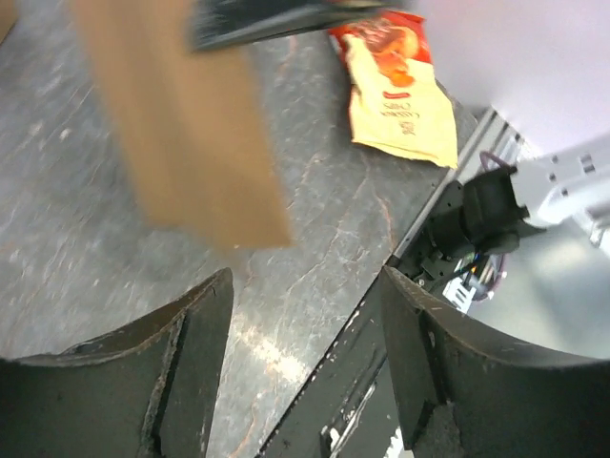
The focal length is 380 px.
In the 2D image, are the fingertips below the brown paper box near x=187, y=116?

Yes

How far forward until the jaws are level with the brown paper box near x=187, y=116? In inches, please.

3.6 in

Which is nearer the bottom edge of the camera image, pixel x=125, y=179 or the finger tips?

The finger tips

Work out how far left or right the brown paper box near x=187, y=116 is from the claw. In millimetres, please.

Left: 62 mm

